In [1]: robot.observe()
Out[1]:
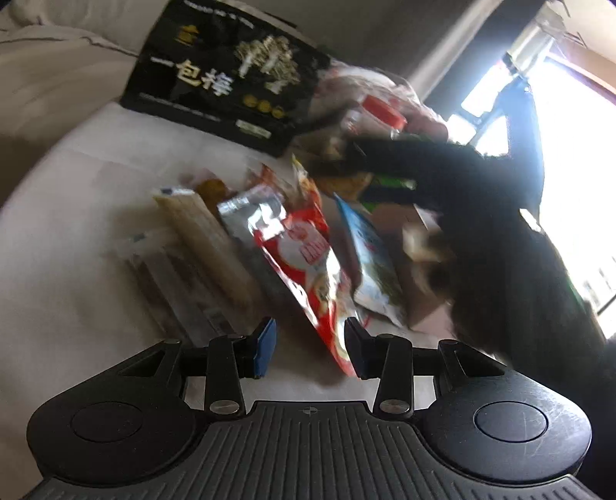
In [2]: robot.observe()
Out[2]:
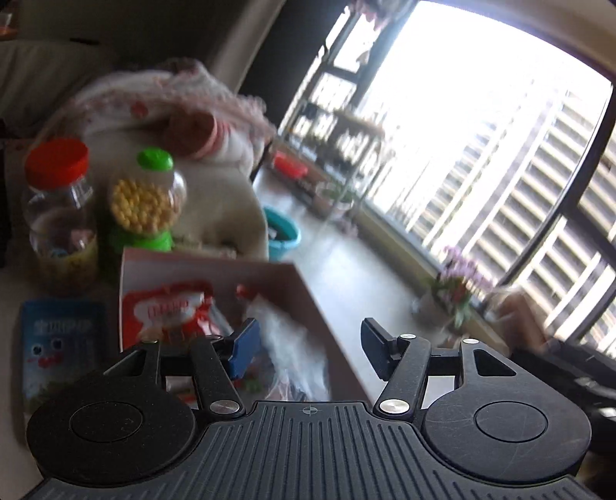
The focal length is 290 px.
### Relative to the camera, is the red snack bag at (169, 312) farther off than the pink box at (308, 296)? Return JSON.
{"estimate": false}

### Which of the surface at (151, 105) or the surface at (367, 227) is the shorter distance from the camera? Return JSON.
{"estimate": "surface at (151, 105)"}

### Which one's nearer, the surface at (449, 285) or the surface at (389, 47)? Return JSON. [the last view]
{"estimate": "surface at (449, 285)"}

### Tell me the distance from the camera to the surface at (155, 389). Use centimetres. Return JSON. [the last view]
{"estimate_cm": 6.1}

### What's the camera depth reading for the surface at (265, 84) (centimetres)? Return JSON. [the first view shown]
{"estimate_cm": 32.4}

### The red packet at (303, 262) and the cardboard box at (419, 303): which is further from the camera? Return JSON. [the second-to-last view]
{"estimate": "cardboard box"}

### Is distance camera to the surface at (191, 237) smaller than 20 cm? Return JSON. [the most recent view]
{"estimate": false}

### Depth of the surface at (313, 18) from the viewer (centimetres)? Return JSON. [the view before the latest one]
{"estimate_cm": 85.3}

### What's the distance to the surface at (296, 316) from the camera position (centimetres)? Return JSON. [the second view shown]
{"estimate_cm": 32.8}

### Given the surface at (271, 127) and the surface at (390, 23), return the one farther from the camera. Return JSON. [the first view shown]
{"estimate": "surface at (390, 23)"}

